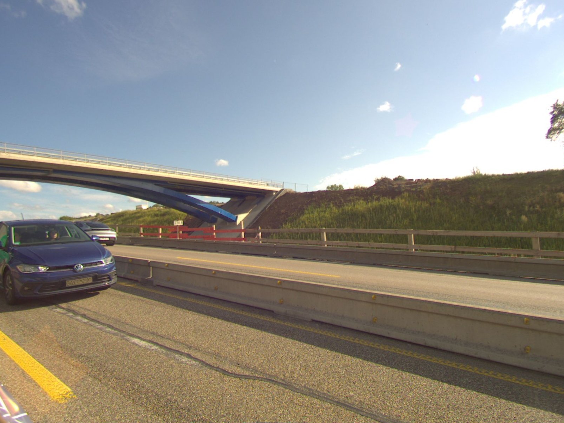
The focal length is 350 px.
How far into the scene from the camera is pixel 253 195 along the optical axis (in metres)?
64.8

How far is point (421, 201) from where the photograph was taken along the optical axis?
152ft

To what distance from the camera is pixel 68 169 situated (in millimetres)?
38504

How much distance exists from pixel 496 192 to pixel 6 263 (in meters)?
46.8

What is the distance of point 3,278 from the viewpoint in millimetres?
6188

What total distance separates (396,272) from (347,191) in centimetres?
4894

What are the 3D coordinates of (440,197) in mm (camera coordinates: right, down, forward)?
(20208, -1721, 45774)

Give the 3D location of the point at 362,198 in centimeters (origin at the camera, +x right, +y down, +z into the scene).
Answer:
(1211, -183, 5367)

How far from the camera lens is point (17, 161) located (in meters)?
33.7

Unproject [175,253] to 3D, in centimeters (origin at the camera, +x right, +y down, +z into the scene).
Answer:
(-483, 187, 1581)

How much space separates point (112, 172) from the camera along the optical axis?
41.5 metres

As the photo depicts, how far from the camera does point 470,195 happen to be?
43737 mm

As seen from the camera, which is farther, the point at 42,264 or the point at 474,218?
the point at 474,218

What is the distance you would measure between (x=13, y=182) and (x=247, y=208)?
36286mm

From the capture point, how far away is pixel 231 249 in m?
16.3

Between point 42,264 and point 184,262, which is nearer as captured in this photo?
point 42,264

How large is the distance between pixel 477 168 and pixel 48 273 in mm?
72577

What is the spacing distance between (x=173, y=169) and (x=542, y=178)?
150 ft

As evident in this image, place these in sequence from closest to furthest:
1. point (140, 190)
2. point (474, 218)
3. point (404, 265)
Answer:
1. point (404, 265)
2. point (474, 218)
3. point (140, 190)

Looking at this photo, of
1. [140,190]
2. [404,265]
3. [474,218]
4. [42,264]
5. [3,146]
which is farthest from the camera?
[140,190]

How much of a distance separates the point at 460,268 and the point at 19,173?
42045 millimetres

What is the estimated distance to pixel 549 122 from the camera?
5661 centimetres
